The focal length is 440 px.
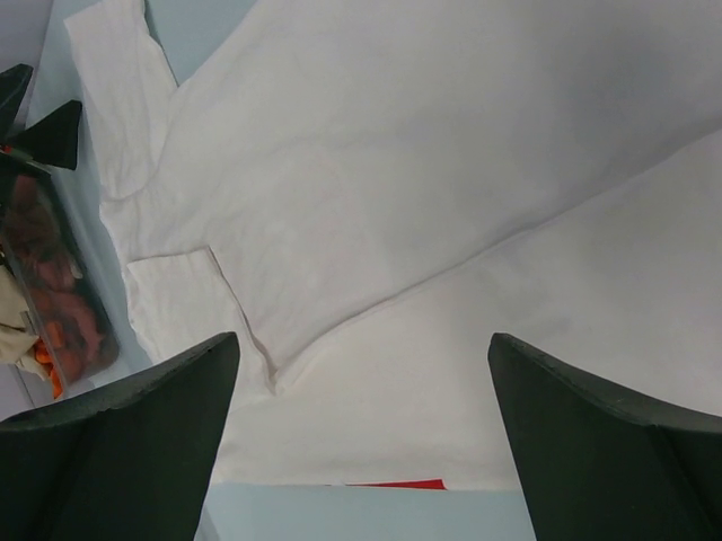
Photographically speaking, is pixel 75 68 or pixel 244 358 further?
pixel 75 68

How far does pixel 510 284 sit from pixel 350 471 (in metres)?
0.23

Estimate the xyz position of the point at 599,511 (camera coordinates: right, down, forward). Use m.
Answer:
(0.043, 0.043, 0.080)

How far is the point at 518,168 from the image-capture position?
21.5 centimetres

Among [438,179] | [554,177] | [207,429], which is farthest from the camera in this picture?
[438,179]

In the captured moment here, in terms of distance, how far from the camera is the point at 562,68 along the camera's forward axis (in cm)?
19.2

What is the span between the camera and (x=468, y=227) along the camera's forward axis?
24.1 centimetres

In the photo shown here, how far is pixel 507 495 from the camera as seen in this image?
0.28m

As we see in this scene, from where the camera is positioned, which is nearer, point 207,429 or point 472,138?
point 207,429

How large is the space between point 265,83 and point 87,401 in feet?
0.92

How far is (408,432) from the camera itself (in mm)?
314

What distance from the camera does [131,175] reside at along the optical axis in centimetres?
48.5

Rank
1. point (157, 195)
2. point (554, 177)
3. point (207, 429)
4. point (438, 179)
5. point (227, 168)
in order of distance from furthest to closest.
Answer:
point (157, 195)
point (227, 168)
point (438, 179)
point (554, 177)
point (207, 429)

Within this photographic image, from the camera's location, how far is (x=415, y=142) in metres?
0.25

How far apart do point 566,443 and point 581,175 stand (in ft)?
0.48

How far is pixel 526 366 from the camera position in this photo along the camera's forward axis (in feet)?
0.36

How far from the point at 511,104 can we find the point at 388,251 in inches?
4.43

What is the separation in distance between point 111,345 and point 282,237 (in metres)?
0.46

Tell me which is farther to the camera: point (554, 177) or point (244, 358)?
point (244, 358)

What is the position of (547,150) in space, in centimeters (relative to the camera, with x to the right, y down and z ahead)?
(8.5, -5.8, 20.4)

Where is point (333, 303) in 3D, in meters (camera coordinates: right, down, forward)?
(-0.024, 0.022, 0.325)

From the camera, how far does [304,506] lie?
1.454 feet

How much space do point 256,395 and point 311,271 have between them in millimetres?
173
